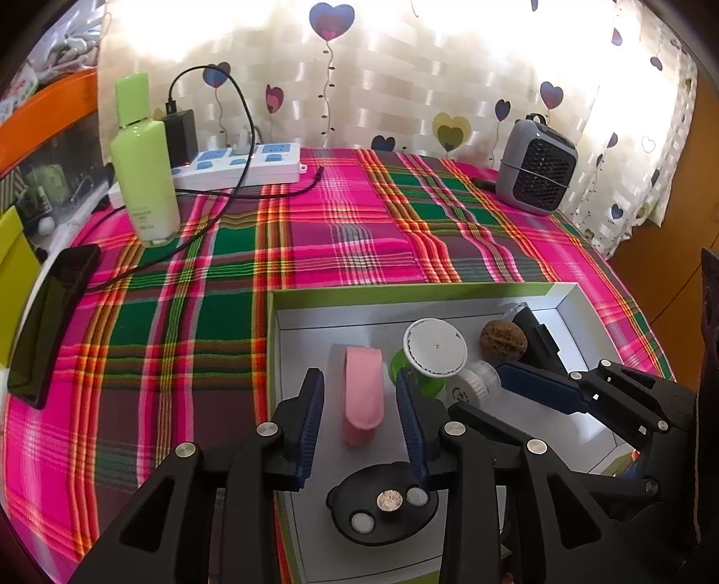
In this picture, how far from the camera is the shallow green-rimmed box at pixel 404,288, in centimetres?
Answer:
Roughly 15.0 cm.
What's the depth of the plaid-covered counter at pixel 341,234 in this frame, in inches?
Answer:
I'd say 8.9 in.
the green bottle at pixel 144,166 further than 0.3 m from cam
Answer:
No.
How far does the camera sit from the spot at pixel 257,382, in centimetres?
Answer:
It's roughly 13.8 cm from the lens.
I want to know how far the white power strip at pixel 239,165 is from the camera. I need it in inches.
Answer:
It's roughly 9.9 in from the lens.
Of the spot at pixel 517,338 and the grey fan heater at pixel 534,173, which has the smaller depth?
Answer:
The spot at pixel 517,338, by the look of it.
